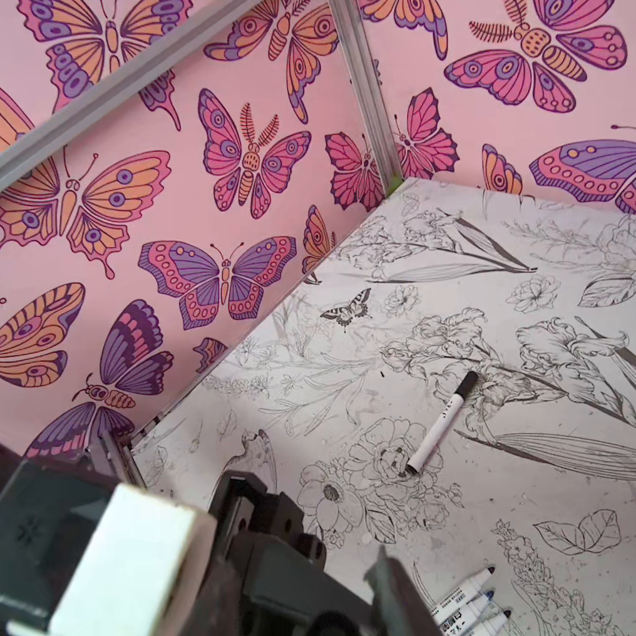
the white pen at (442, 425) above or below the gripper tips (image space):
above
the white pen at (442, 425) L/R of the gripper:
right
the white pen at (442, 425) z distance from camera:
18.6 inches
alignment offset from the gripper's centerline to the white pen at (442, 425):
right by 6.3 inches, down by 7.9 inches
